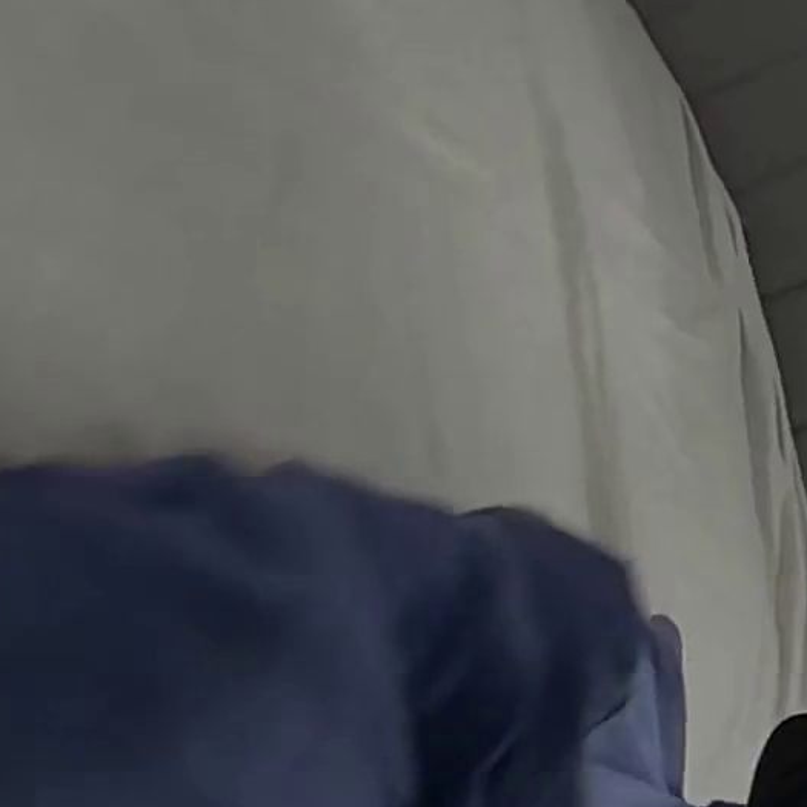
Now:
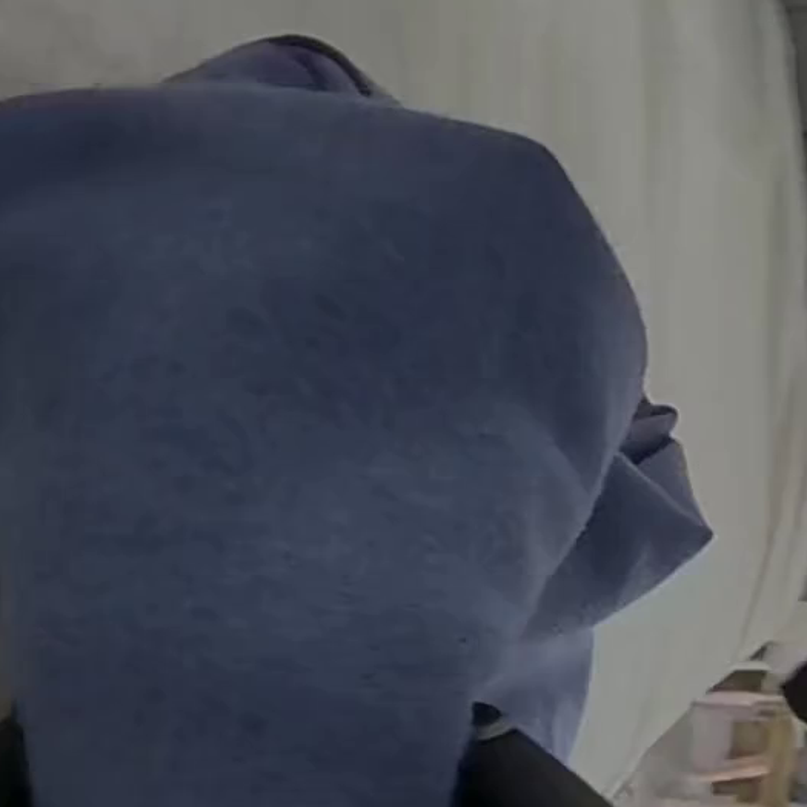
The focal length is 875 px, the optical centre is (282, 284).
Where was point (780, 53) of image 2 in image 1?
[732, 226]
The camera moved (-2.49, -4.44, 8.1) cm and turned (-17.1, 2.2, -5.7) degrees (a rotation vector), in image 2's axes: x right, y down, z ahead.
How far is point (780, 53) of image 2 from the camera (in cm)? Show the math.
In image 1: (732, 226)
Lens distortion: too large to triangulate
Estimated depth ≈ 82.2 cm
